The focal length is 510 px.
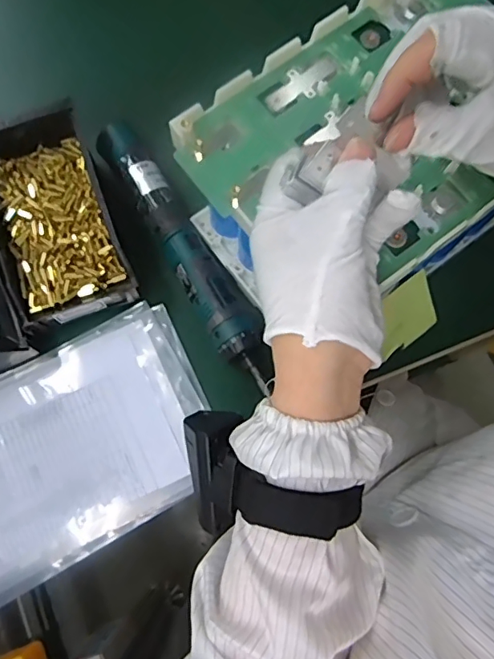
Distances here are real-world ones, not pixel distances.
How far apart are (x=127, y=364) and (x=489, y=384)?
1015 mm

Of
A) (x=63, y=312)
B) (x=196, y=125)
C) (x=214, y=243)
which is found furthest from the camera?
(x=214, y=243)

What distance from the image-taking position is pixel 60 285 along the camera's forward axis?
17.49 inches

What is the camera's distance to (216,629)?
0.859ft

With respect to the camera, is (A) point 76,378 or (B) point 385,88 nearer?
(B) point 385,88

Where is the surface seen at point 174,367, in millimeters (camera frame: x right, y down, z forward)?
(-66, 35, 465)

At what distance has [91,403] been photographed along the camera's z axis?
0.46m

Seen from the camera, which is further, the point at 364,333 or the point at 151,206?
the point at 151,206

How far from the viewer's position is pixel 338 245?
253 millimetres

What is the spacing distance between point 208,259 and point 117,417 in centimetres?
16.4

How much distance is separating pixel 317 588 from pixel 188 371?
0.24m

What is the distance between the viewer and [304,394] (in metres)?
0.26

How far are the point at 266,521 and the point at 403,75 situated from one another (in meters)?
0.23

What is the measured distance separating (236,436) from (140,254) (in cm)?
26.3

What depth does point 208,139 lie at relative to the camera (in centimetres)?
36.1

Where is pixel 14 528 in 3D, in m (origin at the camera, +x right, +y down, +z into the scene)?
(-0.198, 0.170, 0.426)

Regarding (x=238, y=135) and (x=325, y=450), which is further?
(x=238, y=135)

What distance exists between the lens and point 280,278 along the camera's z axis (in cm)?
26.4

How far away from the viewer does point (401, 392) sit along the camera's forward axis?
53.7 centimetres

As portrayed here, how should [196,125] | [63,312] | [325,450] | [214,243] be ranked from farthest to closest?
[214,243]
[63,312]
[196,125]
[325,450]

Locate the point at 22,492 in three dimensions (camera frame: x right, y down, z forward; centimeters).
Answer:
(-19.5, 14.1, 43.3)

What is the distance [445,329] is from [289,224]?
0.918 feet

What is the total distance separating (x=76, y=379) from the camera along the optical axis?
461mm
